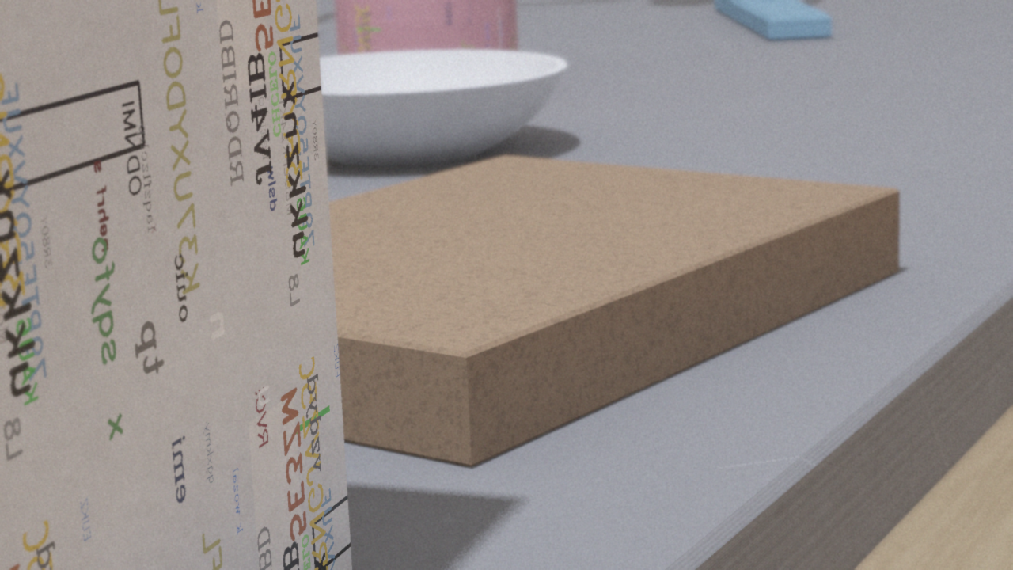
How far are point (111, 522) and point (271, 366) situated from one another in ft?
0.134

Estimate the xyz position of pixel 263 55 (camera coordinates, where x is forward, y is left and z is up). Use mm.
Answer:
(249, 31, 29)

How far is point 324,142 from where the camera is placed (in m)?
0.267

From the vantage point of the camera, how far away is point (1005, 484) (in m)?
2.421

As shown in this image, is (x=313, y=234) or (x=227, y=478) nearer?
(x=227, y=478)

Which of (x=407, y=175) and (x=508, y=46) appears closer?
(x=407, y=175)

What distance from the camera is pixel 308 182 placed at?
0.263 m

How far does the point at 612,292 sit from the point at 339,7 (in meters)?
0.433

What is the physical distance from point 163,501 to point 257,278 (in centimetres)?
3.4

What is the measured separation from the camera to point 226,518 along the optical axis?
9.63 inches

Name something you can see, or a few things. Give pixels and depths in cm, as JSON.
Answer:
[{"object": "box", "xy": [572, 289], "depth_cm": 37.0}]

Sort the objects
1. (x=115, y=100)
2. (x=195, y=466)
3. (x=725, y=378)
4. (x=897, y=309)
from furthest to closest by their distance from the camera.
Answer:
1. (x=897, y=309)
2. (x=725, y=378)
3. (x=195, y=466)
4. (x=115, y=100)

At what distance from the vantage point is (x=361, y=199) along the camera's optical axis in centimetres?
46.7

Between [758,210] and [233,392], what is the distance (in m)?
0.212

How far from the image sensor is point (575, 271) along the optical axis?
38.5 centimetres

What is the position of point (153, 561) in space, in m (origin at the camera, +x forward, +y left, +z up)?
(0.228, 0.041, -0.032)

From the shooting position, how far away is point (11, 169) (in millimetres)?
198

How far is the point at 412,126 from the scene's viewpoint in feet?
1.987
